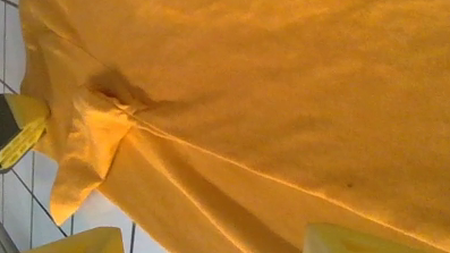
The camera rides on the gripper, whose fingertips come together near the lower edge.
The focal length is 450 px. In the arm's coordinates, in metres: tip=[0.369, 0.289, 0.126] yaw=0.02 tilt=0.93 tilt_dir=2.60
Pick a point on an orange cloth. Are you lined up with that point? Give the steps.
Orange cloth: at (253, 77)
Where the gripper would land if lowered straight down: (433, 168)
Error right in the image ≈ -0.086 m
Error up in the image ≈ 0.035 m
Image right, in the arm's axes = (cos(yaw), sin(yaw)) = (cos(0.02), sin(0.02)) = (1.000, 0.020)
Image up, in the arm's axes = (-sin(yaw), cos(yaw)) = (-0.020, 1.000)
Move = error right × image right + error up × image up = -0.086 × (1.000, 0.020) + 0.035 × (-0.020, 1.000) = (-0.087, 0.033) m
Goal = tip + move = (0.369, 0.289) + (-0.087, 0.033) = (0.282, 0.322) m
Distance to move = √((-0.087)² + 0.033²) = 0.093 m
Lined up (within 0.02 m)? 0.093 ≥ 0.02, so no
